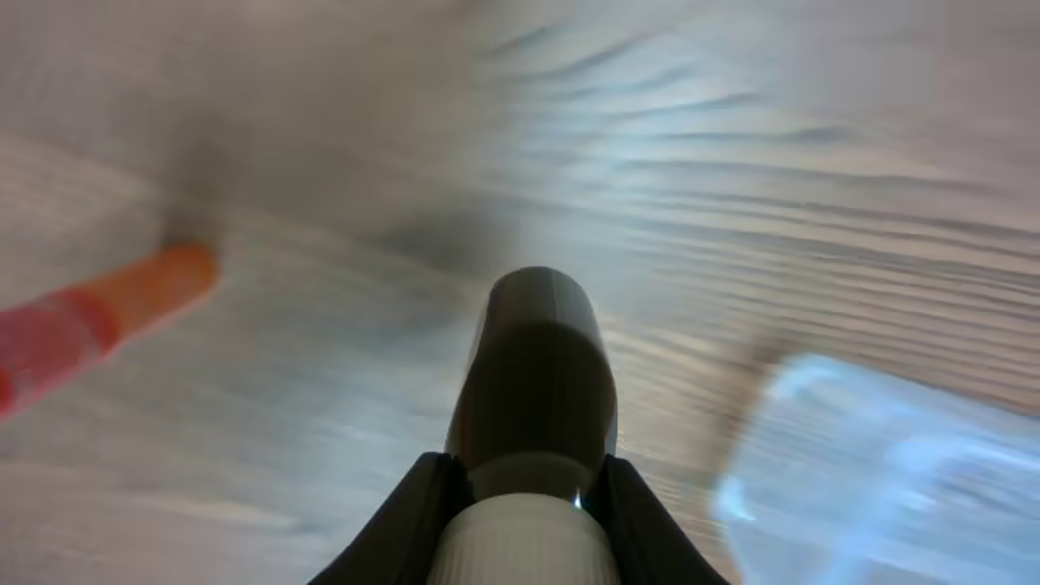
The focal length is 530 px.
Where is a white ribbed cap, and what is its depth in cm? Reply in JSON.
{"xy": [522, 538], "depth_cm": 6.8}
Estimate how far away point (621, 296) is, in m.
0.264
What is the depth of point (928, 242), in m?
0.265
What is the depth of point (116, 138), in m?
0.229
